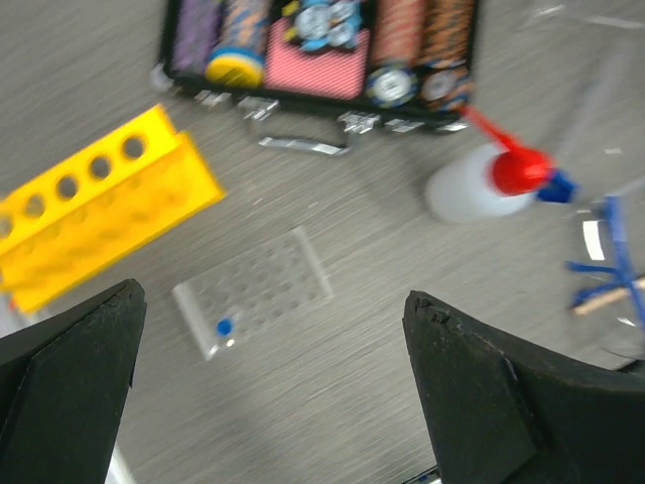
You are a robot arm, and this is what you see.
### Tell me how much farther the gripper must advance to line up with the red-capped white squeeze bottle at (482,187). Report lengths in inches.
The red-capped white squeeze bottle at (482,187) is 6 in ahead.

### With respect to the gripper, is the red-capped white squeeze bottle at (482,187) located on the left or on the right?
Right!

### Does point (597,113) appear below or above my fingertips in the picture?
Point (597,113) appears above the fingertips in the picture.

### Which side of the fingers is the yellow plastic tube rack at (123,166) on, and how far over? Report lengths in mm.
125 mm left, approximately.

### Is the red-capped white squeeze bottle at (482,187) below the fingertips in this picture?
No.

